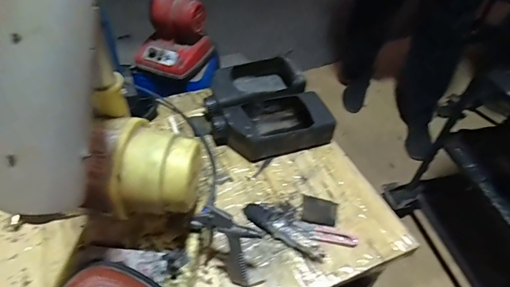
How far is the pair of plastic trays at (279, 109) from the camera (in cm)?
72.2
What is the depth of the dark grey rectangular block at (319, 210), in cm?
58.4
